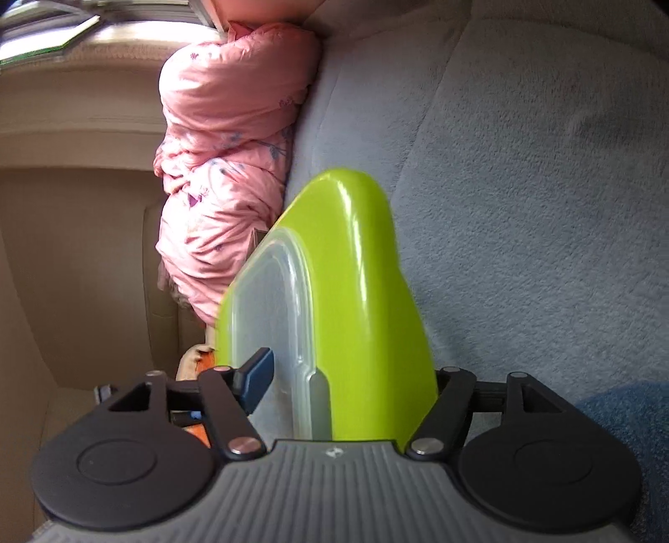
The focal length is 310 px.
For this photo, is point x=538, y=133 or point x=254, y=163 closer to the camera? -> point x=538, y=133
Check which of point x=121, y=168 and point x=320, y=138 is farther from the camera. -> point x=121, y=168
How much distance separates the camera from point x=599, y=264? -> 10.7 centimetres
Estimate how far from the lens point x=105, y=434 is. -> 4.8 centimetres
